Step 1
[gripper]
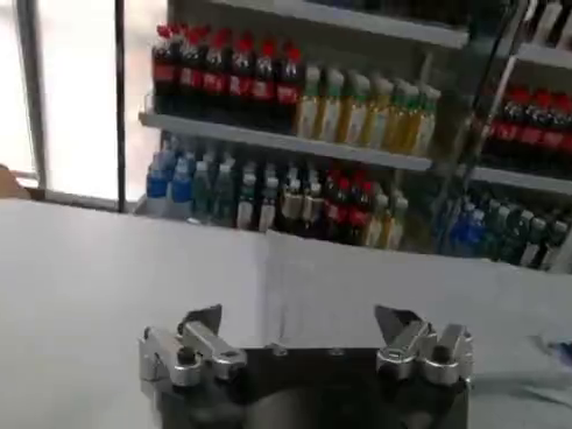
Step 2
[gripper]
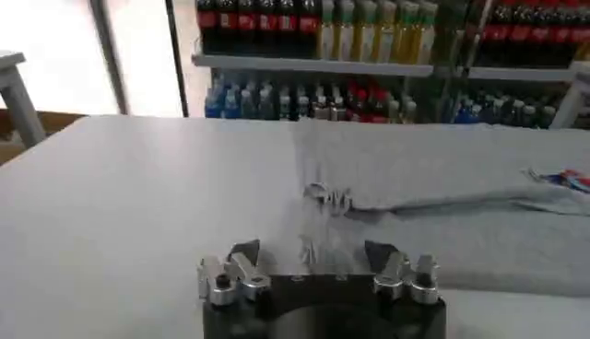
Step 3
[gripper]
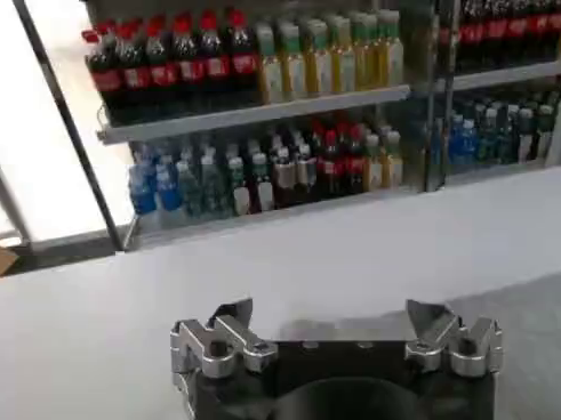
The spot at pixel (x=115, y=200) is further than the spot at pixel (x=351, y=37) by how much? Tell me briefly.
The spot at pixel (x=115, y=200) is 691 mm farther back.
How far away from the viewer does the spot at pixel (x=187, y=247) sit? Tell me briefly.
Somewhere near 371 mm.
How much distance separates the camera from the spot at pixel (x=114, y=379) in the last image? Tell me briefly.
Maybe 247 mm.
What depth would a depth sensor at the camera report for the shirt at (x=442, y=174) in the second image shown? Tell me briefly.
I'd say 334 mm.
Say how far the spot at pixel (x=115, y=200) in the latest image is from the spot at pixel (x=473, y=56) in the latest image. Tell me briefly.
My estimate is 1543 mm.
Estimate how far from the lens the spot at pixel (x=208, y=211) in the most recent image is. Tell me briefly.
1198 mm from the camera.
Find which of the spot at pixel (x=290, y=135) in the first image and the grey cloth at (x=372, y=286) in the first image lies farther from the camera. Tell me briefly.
The spot at pixel (x=290, y=135) in the first image, by depth.
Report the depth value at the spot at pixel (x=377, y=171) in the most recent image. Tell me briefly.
The camera is 1213 mm from the spot at pixel (x=377, y=171) in the most recent image.
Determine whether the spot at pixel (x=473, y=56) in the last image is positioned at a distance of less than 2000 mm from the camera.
yes
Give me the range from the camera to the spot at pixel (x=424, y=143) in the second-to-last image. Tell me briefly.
Around 400 mm.
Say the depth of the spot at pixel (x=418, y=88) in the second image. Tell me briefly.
1271 mm.
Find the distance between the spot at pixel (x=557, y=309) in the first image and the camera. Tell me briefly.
Looks like 415 mm.
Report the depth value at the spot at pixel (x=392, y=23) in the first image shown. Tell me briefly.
Around 1047 mm.
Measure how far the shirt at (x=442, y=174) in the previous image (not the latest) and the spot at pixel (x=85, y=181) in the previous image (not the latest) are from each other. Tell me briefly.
Straight line: 370 mm.
